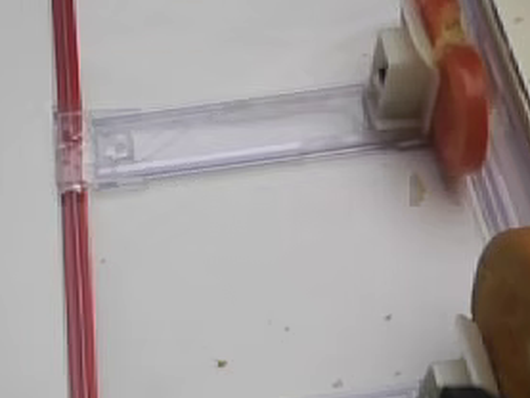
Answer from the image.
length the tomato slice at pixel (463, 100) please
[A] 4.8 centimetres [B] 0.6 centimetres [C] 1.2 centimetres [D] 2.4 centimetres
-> A
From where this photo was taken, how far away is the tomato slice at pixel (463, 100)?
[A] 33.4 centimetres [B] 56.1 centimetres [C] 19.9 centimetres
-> A
